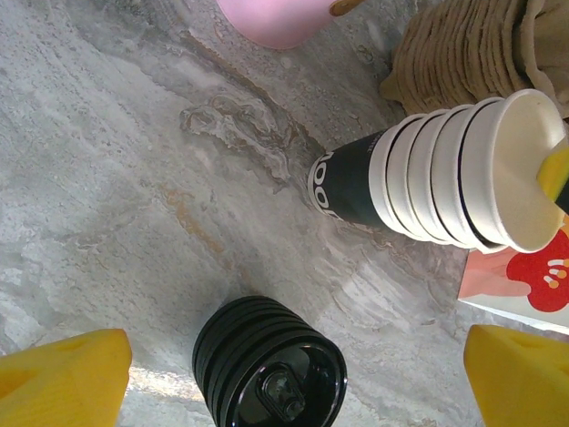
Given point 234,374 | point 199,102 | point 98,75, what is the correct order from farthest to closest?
point 199,102, point 98,75, point 234,374

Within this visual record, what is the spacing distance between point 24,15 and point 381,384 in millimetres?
438

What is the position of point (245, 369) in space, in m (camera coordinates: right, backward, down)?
(-0.023, -0.208, 0.091)

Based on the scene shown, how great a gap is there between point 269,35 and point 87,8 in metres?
0.129

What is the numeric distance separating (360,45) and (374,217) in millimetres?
205

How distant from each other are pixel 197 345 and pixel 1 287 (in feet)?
0.426

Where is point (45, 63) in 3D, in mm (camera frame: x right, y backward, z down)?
(-156, -232, -98)

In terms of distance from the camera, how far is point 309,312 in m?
0.335

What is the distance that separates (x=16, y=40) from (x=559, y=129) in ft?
1.076

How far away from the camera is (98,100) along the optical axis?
0.812 ft

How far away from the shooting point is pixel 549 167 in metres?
0.188

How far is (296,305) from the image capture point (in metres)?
0.328

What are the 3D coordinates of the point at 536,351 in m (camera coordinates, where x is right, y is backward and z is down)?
(0.053, -0.073, 0.029)

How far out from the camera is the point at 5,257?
0.740ft

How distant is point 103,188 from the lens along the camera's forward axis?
0.821ft

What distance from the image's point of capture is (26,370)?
72 mm

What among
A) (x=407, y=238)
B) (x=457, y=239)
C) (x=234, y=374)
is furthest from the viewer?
(x=407, y=238)

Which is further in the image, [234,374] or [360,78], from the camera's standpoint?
[360,78]

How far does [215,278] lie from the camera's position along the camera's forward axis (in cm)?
29.1

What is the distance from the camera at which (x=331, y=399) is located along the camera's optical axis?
245mm

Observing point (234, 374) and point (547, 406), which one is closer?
point (547, 406)

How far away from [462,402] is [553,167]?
383mm

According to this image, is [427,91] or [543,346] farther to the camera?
[427,91]
